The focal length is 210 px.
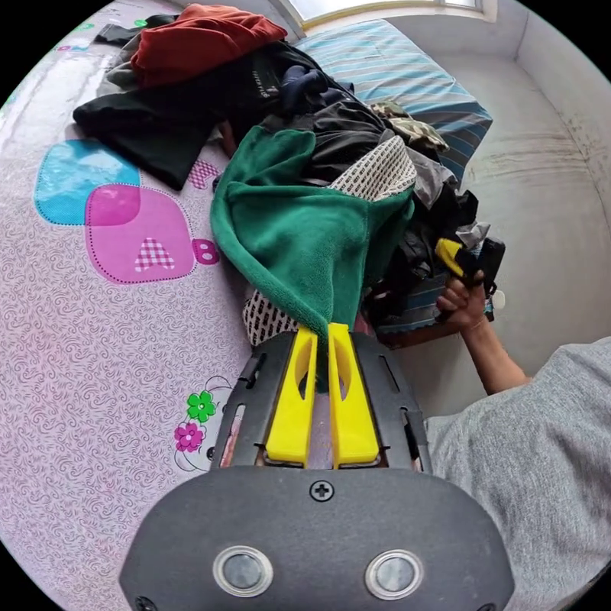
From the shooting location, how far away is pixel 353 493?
4.1 cm

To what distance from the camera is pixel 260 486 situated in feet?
0.141

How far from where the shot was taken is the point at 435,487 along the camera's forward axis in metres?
0.038

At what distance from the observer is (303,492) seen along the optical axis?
0.137 feet

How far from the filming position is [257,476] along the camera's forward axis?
0.046 metres

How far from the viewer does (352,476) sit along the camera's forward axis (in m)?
0.045

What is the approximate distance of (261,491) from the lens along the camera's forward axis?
42 millimetres

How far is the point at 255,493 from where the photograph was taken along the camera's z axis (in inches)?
1.63

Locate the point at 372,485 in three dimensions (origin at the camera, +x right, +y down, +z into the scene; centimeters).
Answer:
(1.7, 4.7, 4.2)

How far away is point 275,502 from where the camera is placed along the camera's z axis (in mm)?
39
